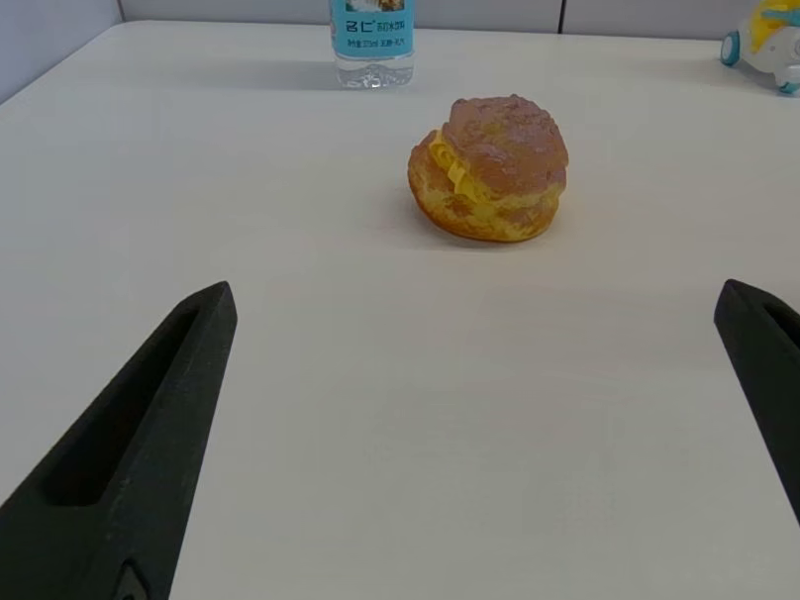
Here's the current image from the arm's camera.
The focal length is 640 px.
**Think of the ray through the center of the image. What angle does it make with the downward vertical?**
52°.

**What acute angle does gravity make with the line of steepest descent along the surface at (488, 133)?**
60°.

